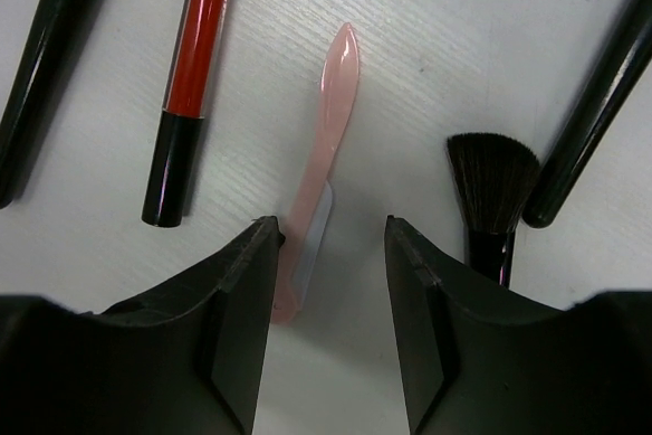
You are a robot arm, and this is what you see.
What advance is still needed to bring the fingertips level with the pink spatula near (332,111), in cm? 2.8 centimetres
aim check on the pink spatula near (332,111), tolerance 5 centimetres Yes
